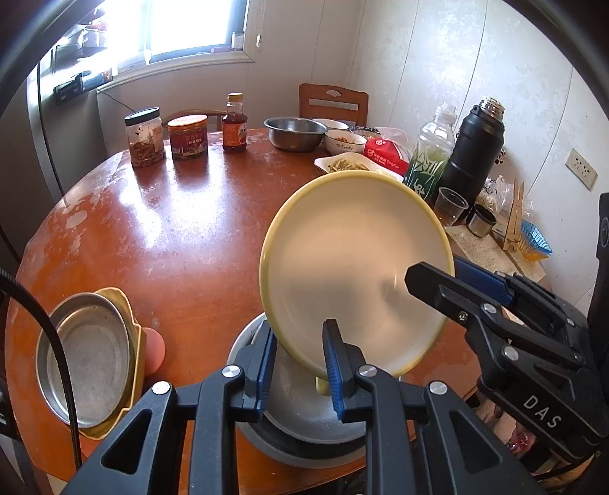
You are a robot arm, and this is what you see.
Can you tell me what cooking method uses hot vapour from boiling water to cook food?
Steaming
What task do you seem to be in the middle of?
Handling and stacking dishes
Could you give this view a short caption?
Black grippers among bowls and dishes on a shiny round dining table.
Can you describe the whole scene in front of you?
A glossy red-brown round table stands in a room with pale walls and a bright window. Metal and yellow-rimmed dishes are at the near side, while jars, bottles, bowls and a black flask sit toward the back. Black gripper parts reach in from the bottom and right.
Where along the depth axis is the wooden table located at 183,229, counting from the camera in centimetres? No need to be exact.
Approx. 32 cm
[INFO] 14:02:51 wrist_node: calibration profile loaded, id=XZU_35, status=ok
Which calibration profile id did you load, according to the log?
XZU_35
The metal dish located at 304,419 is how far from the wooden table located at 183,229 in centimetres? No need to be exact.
Approx. 30 cm
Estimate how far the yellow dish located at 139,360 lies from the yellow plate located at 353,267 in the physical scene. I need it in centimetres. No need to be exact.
Approx. 18 cm
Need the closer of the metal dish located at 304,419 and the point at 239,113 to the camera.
The metal dish located at 304,419
